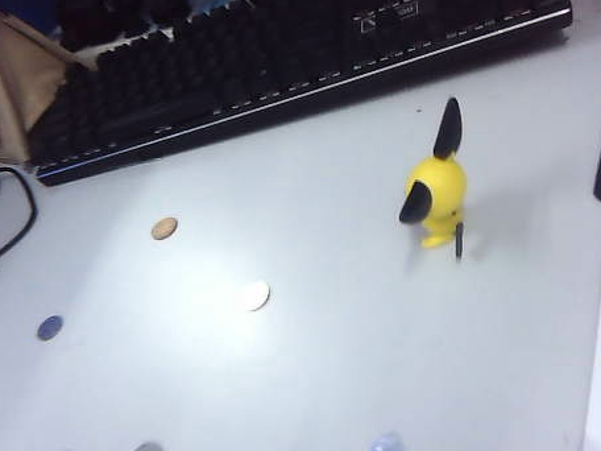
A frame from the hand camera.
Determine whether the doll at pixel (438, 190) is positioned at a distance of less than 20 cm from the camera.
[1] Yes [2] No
2
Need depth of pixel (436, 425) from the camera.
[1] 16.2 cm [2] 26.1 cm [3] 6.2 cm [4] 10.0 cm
2
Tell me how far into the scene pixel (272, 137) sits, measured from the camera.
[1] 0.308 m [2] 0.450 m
2
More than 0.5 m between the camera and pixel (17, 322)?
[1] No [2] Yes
1
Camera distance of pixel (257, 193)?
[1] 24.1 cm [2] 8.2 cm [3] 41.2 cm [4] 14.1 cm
3
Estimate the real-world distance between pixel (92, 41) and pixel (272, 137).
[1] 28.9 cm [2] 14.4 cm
1
